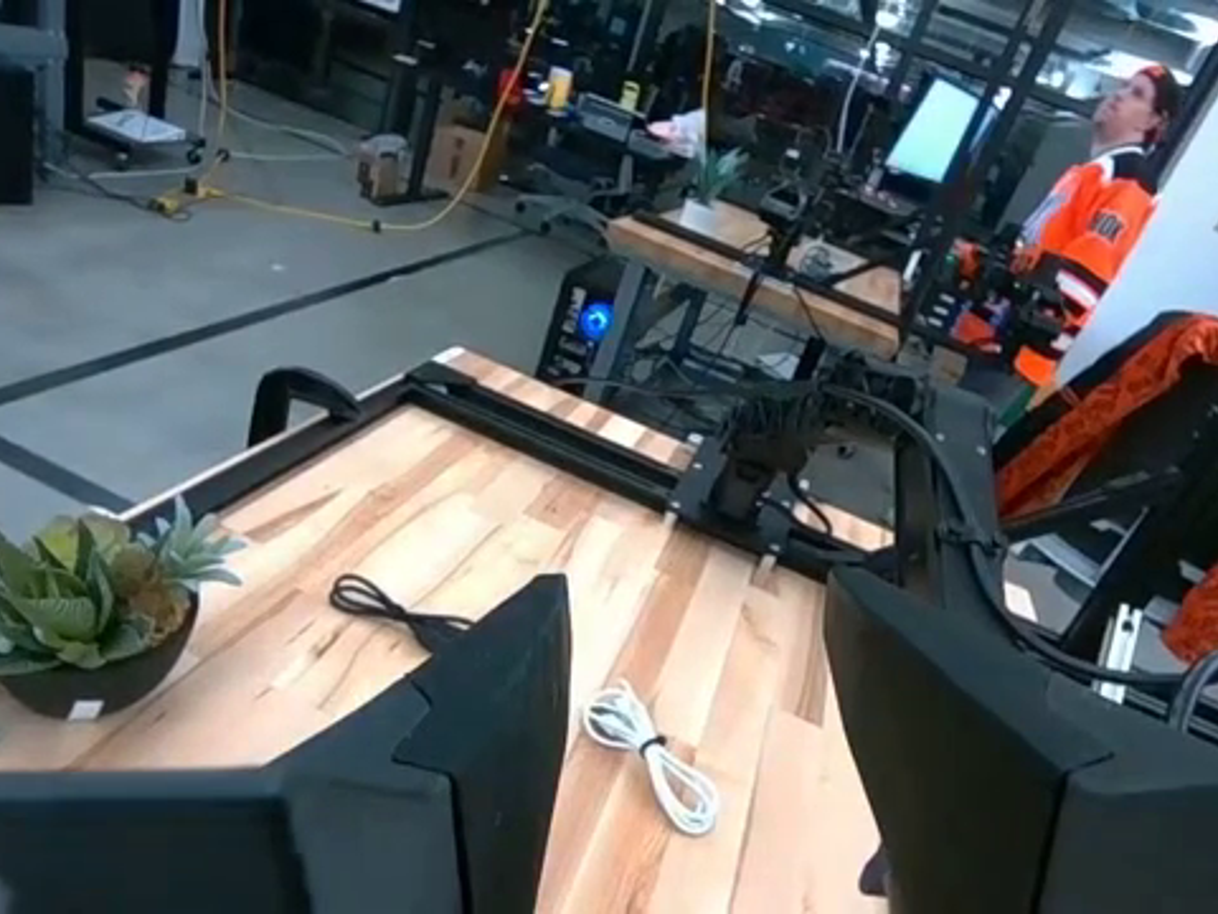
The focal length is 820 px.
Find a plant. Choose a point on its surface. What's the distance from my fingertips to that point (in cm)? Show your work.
Where the fingertips would meet: pixel (698, 608), depth ≈ 11.0 cm
Plant: pixel (82, 605), depth ≈ 39.0 cm
Ahead = object depth − fingertip depth = 39.0 − 11.0 = 28.0 cm
Right of the fingertips ≈ -26.9 cm
Down from the fingertips ≈ 4.8 cm
Total distance = √(ahead² + right² + down²) = √(28.0² + (-26.9)² + 4.8²) = 39.1 cm
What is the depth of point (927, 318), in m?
2.135
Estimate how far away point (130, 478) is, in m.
1.886
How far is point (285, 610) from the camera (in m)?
0.561
